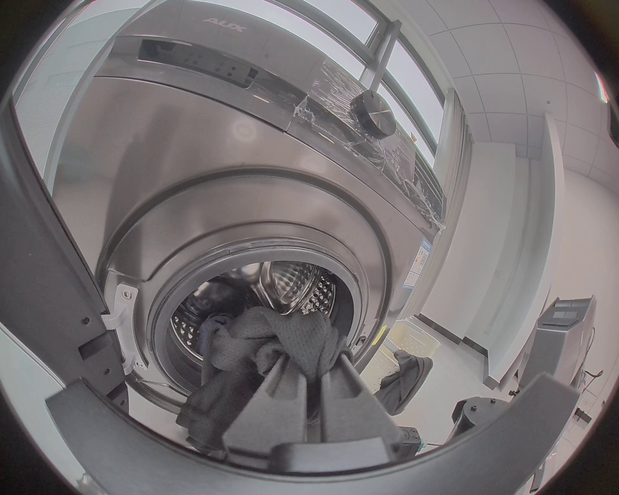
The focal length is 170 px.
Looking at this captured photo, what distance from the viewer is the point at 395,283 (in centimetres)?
28.8

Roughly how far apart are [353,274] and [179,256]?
0.21m

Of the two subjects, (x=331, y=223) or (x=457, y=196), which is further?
(x=457, y=196)

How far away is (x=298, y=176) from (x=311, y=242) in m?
0.07

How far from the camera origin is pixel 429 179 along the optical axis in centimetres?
25.1

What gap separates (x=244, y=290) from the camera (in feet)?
1.59

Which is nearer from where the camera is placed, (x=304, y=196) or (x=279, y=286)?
(x=304, y=196)

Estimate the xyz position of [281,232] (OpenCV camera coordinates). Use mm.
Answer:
(-28, -14, 169)

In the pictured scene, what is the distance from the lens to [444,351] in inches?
49.56

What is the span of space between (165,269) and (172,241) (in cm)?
2.8

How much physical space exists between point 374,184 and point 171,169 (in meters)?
0.21

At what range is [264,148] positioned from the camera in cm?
12.7

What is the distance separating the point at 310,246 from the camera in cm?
18.4

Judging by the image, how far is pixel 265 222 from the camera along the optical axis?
160 mm

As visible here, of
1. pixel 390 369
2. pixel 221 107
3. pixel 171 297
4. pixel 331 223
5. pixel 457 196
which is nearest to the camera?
pixel 221 107

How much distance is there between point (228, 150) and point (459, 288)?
8.431ft

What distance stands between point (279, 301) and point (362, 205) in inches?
17.77

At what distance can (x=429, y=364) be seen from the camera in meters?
0.44

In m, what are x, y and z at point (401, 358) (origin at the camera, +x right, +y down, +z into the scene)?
(0.328, 0.397, 0.473)

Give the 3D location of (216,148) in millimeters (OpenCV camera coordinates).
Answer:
(-74, -78, 111)

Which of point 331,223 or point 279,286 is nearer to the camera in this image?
point 331,223

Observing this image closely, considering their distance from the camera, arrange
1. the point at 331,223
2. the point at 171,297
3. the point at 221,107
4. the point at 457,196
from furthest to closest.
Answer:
the point at 457,196, the point at 331,223, the point at 171,297, the point at 221,107

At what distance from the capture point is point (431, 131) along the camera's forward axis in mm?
1341
